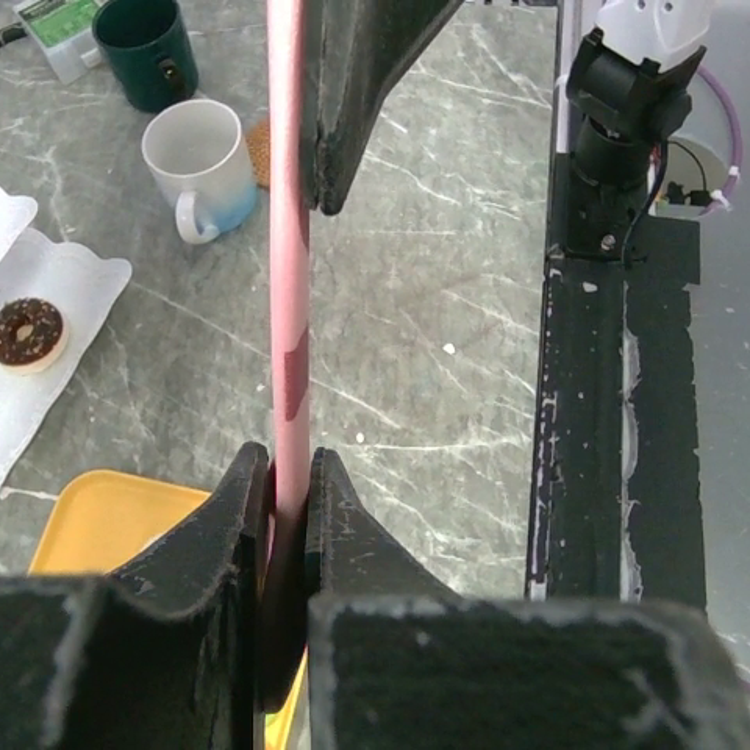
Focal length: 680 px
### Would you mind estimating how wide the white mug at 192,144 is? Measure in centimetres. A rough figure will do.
approximately 8 centimetres

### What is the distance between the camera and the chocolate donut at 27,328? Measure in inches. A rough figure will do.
approximately 23 inches

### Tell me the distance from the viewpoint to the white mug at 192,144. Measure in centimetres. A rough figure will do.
approximately 61 centimetres

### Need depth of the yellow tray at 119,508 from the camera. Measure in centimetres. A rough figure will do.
approximately 53 centimetres

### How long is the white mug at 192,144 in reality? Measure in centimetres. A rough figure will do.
approximately 12 centimetres

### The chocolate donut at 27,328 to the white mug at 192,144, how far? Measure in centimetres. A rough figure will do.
approximately 22 centimetres

